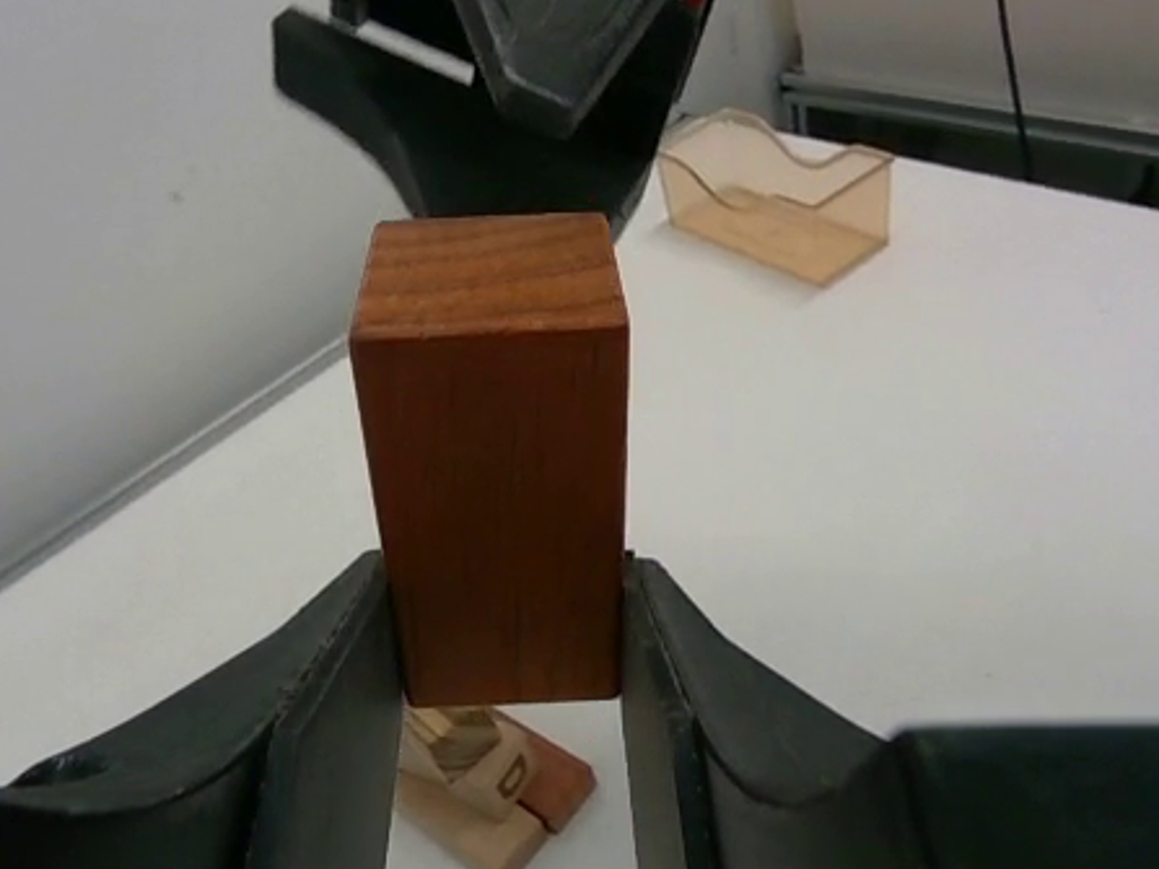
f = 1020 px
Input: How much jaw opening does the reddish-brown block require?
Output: The estimated width of the reddish-brown block is 3.1 centimeters.
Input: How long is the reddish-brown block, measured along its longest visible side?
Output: The actual length of the reddish-brown block is close to 6.7 centimeters.
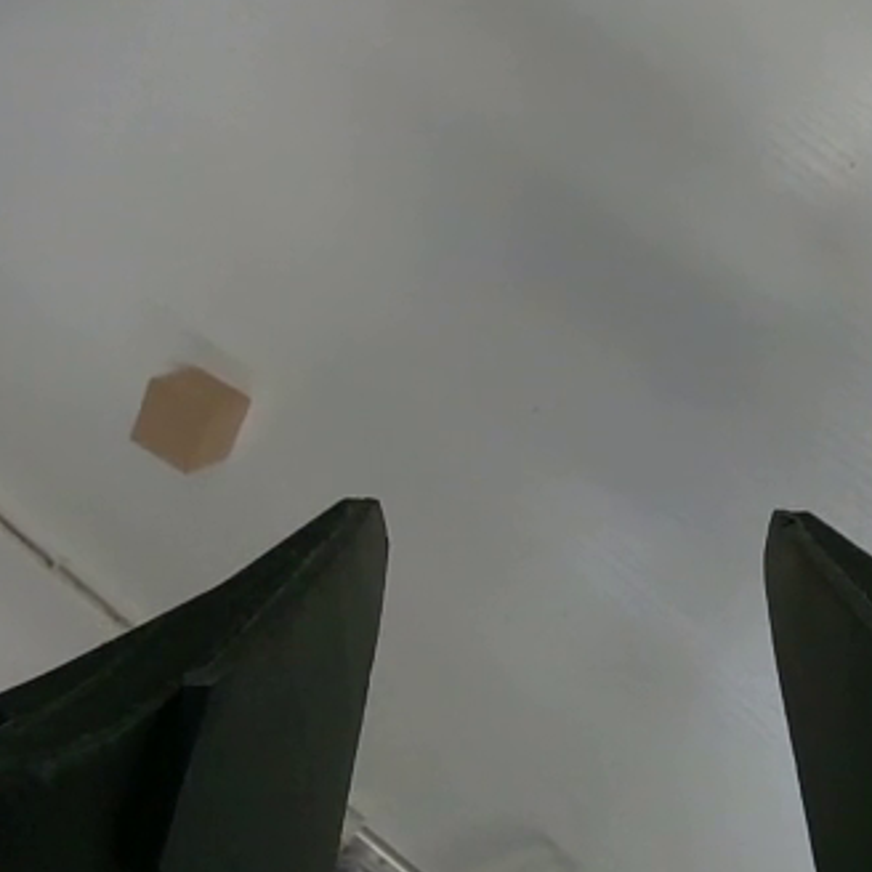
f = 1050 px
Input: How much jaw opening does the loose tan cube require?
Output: The estimated width of the loose tan cube is 4.0 centimeters.
